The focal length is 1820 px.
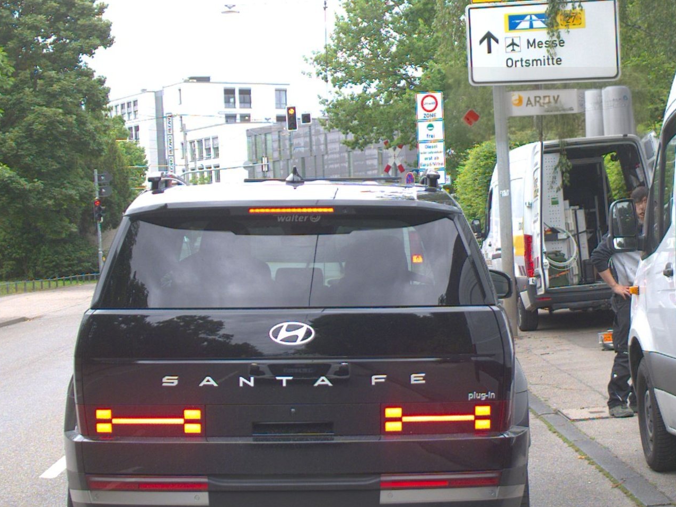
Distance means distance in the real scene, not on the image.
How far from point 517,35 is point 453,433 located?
17.8 m

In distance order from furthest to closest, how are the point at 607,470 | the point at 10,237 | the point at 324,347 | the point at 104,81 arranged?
the point at 10,237, the point at 104,81, the point at 607,470, the point at 324,347

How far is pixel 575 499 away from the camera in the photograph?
10242 millimetres

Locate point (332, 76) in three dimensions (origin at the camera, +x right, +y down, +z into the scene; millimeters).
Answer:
(-214, -6194, 64122)

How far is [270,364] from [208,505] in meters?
0.62

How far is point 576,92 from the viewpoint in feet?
78.5

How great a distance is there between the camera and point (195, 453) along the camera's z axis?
6653mm

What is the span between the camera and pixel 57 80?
195 feet

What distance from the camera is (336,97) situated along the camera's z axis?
217 feet

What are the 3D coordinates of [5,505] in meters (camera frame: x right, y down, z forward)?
(-1.85, 1.39, 10.13)

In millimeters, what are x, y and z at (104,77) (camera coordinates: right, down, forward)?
(-7784, -5837, 60609)

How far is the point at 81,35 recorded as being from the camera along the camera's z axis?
60.2 metres

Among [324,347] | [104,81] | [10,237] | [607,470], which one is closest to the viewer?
[324,347]

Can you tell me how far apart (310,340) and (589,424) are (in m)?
7.67

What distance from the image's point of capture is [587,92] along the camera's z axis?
941 inches

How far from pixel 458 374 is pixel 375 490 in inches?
20.6

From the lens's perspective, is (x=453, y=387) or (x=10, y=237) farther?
(x=10, y=237)

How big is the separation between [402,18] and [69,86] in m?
12.2

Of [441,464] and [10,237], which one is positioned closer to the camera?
[441,464]

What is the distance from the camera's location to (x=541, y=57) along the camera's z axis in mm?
23983

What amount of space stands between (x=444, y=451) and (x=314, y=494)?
1.67ft

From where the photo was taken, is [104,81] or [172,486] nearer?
[172,486]

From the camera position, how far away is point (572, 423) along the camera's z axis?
14103mm
